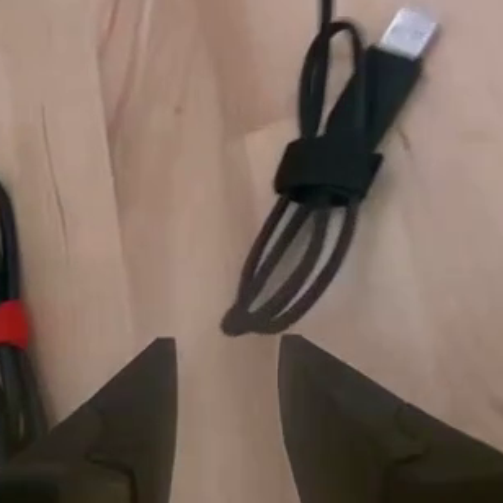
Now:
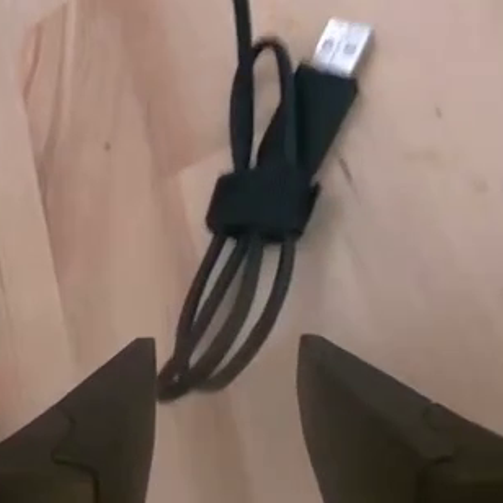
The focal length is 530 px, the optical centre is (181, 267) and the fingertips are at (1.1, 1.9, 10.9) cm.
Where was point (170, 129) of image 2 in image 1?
[240, 97]
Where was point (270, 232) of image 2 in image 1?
[336, 193]
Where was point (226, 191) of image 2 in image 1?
[296, 154]
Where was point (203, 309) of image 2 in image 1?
[265, 262]
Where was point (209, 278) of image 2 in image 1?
[273, 234]
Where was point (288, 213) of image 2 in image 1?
[354, 176]
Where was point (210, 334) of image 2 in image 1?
[272, 285]
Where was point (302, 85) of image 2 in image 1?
[373, 63]
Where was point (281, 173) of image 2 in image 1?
[350, 140]
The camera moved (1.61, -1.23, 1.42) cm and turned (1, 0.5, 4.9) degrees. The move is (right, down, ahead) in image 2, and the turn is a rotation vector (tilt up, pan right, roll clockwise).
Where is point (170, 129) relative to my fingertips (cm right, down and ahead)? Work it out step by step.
In image 1: (240, 97)
Lens distortion: small
With the camera's turn undone = (240, 97) rotated by (-1, -0.5, -4.9) degrees = (221, 103)
Parallax in x = 221 - 170 = 51 px
Pixels from centre = 221 - 181 = 40 px
Depth = (focal length * move right - pixels from centre * move ahead) / parallax = (530 * 1.61 - 40 * 1.42) / 51 = (853.3 - 56.8) / 51 = 796.5 / 51 = 15.6 cm
Right of the camera = (x - centre x) * depth / focal length = (170 - 181) * 15.6 / 530 = -0.3 cm
Down from the camera = (y - centre y) * depth / focal length = (129 - 267) * 15.6 / 530 = -4.1 cm
Offset = (right, down, depth) - fingertips = (-0.3, -4.1, 15.6) - (1.1, 1.9, 10.9) = (-1.4, -6.0, 4.7) cm
Between the fingers? no
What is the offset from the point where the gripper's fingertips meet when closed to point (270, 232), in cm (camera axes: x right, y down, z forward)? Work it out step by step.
In image 1: (336, 193)
Lens distortion: small
With the camera's turn undone = (336, 193) rotated by (-1, -0.5, -4.9) degrees = (324, 190)
Parallax in x = 324 - 270 = 54 px
Pixels from centre = 324 - 181 = 143 px
Depth = (focal length * move right - pixels from centre * move ahead) / parallax = (530 * 1.61 - 143 * 1.42) / 54 = (853.3 - 203.06) / 54 = 650.24 / 54 = 12.0 cm
Right of the camera = (x - centre x) * depth / focal length = (270 - 181) * 12.0 / 530 = 2.0 cm
Down from the camera = (y - centre y) * depth / focal length = (232 - 267) * 12.0 / 530 = -0.8 cm
Offset = (right, down, depth) - fingertips = (2.0, -0.8, 12.0) - (1.1, 1.9, 10.9) = (0.9, -2.7, 1.1) cm
Between the fingers? no
